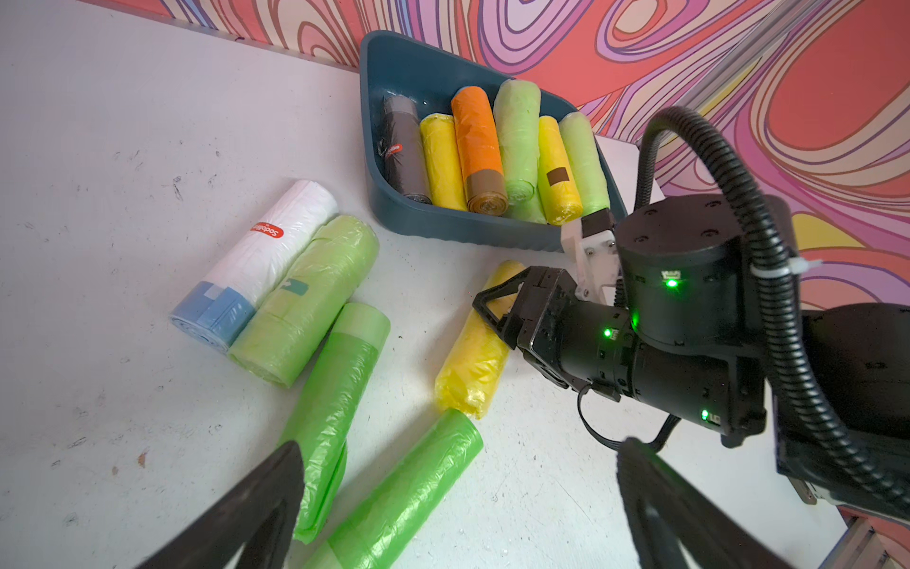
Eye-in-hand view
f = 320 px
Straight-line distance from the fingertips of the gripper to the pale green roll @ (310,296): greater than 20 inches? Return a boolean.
False
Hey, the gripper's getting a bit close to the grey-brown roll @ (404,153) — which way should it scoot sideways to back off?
Right
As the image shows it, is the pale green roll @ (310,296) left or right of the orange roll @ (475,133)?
Left
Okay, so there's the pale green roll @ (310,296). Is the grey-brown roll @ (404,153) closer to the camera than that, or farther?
Farther
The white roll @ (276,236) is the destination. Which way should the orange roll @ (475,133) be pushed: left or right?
Left
